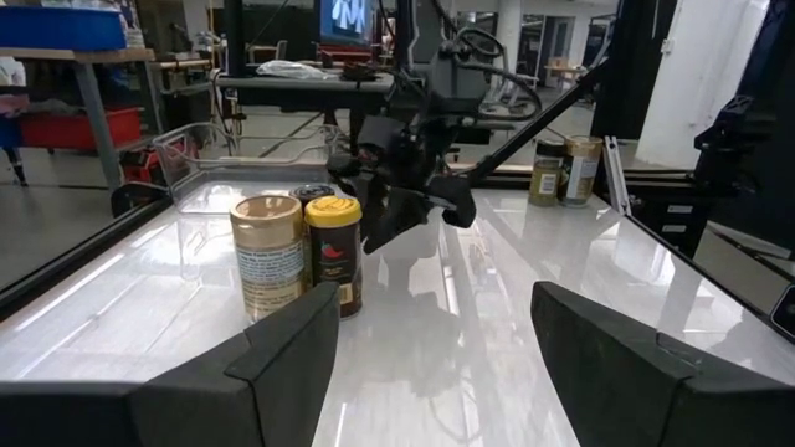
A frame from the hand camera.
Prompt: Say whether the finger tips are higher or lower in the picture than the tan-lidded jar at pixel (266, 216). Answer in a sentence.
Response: In the picture, the finger tips appear lower than the tan-lidded jar at pixel (266, 216).

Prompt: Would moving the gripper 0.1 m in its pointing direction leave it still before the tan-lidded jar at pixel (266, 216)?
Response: yes

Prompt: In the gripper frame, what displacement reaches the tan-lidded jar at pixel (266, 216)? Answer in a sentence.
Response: Move 0.116 m to the left, 0.043 m down and 0.201 m forward.

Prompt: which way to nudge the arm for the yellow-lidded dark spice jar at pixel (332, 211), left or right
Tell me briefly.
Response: Left.

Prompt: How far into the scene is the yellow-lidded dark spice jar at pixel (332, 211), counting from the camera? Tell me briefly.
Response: About 0.341 m.

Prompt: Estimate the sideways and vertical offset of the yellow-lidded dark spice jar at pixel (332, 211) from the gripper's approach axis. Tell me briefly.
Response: Shift 0.069 m to the left and 0.048 m down.

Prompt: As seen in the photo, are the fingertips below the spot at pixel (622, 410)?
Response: No.

